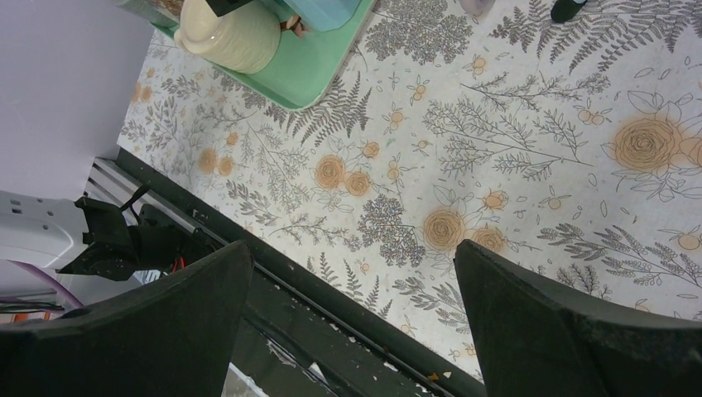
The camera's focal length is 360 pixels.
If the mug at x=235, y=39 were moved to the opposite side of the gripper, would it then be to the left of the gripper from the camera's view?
no
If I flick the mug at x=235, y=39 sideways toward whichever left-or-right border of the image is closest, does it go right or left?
left
